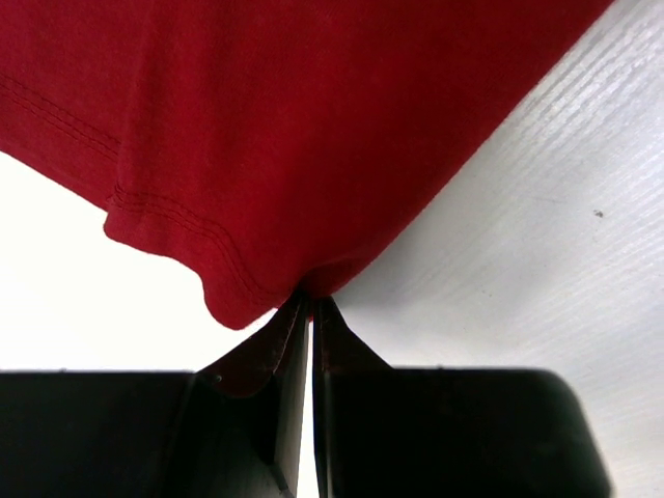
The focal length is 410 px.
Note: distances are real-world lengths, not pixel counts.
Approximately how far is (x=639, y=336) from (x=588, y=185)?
0.06 meters

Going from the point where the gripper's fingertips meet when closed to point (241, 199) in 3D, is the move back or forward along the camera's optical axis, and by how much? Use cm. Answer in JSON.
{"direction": "back", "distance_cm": 2.4}

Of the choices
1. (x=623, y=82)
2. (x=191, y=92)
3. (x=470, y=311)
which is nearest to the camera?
(x=623, y=82)

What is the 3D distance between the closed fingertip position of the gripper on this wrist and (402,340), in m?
0.04

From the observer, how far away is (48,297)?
0.20 meters

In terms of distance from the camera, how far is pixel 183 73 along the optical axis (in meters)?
0.11

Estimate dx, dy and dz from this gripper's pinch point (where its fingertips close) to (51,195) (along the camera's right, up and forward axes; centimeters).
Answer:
(-10.2, 4.0, 0.6)

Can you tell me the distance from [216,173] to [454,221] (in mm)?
72

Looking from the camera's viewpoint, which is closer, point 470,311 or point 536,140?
point 536,140

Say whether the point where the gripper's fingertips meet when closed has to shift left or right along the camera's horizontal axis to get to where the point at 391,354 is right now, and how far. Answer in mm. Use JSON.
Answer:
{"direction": "right", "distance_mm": 30}

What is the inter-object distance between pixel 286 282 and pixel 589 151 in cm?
9.3

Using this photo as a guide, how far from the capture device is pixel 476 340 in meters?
0.14

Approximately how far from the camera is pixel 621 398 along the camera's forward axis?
5.51 inches

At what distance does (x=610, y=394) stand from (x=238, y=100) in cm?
15.6

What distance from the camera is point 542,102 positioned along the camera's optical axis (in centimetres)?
9.2

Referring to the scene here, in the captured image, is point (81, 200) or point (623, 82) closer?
point (623, 82)

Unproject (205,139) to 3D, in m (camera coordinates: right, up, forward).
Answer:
(-0.035, 0.034, 0.118)

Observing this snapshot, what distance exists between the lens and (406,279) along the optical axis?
134 mm

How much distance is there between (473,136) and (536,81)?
0.057ft

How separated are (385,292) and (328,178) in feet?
0.15

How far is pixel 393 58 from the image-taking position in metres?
0.09

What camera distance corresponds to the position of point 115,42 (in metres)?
0.11

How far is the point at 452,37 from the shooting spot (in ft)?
0.29

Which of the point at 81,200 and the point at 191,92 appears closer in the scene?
the point at 191,92

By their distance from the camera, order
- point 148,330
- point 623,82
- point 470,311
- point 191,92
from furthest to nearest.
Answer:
point 148,330 > point 470,311 > point 191,92 > point 623,82

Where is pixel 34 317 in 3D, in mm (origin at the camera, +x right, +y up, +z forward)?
(-158, -34, 216)

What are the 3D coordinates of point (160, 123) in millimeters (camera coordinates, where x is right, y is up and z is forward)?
(-49, 39, 118)
